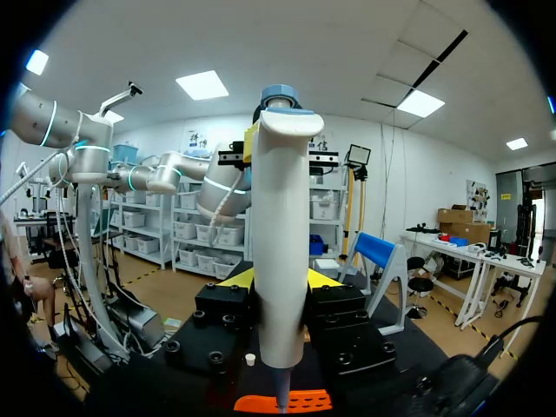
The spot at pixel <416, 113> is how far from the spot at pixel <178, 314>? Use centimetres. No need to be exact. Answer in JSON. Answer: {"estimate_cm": 399}
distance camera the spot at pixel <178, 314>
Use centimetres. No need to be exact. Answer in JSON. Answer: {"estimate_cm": 132}
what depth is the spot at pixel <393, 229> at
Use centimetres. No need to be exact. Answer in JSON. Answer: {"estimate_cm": 262}
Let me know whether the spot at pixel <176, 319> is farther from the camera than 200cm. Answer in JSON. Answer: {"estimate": false}
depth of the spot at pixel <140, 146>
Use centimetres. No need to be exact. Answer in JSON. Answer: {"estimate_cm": 296}
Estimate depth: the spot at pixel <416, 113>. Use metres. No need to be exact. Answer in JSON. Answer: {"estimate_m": 2.00}
